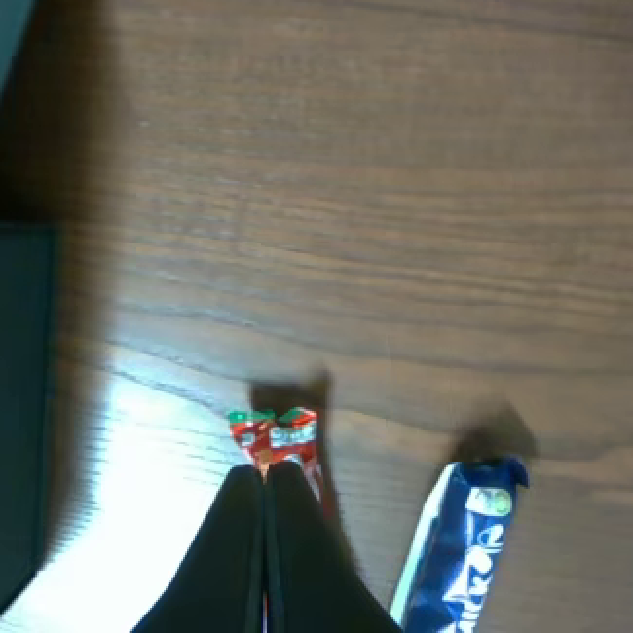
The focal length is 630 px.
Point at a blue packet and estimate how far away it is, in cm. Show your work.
Position in the image: (470, 503)
Opposite edges: (417, 529), (498, 558)
Apparent span = sqrt((498 - 417)**2 + (558 - 529)**2) = 86 px
True span ~ 3.6 cm
Distance from the camera = focal length * true span / apparent span = 630 * 3.6 / 86 = 26.4 cm
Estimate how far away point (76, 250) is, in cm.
30.3
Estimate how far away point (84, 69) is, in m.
0.294
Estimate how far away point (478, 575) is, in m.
0.259
